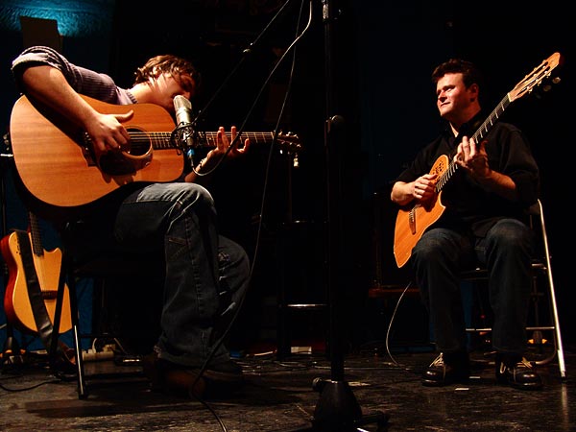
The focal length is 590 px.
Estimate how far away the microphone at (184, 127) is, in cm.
186.4
